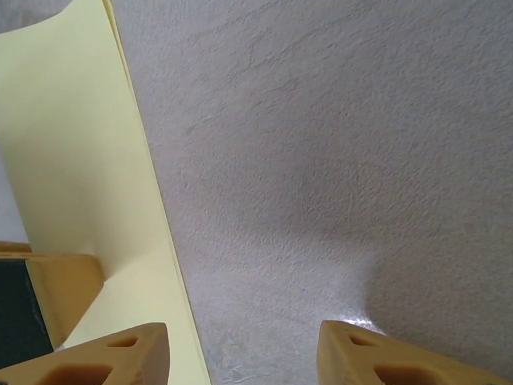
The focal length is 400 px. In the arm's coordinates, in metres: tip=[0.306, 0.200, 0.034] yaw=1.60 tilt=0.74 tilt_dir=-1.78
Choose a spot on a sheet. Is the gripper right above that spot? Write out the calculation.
Sheet: at (65, 140)
Where the gripper would land: (301, 298)
Error right in the picture ~ -0.132 m
Error up in the picture ~ 0.031 m
Picture right, in the arm's axes = (cos(yaw), sin(yaw)) = (cos(1.60), sin(1.60)) = (-0.029, 1.000)
Picture up, in the arm's axes = (-sin(yaw), cos(yaw)) = (-1.000, -0.029)
Move = error right * picture right + error up * picture up = -0.132 * (-0.029, 1.000) + 0.031 * (-1.000, -0.029) = (-0.027, -0.133) m
Goal = tip + move = (0.306, 0.200) + (-0.027, -0.133) = (0.279, 0.067) m
Distance to move = sqrt((-0.027)**2 + (-0.133)**2) = 0.136 m
Lined up (within 0.02 m)? 0.136 >= 0.02, so no
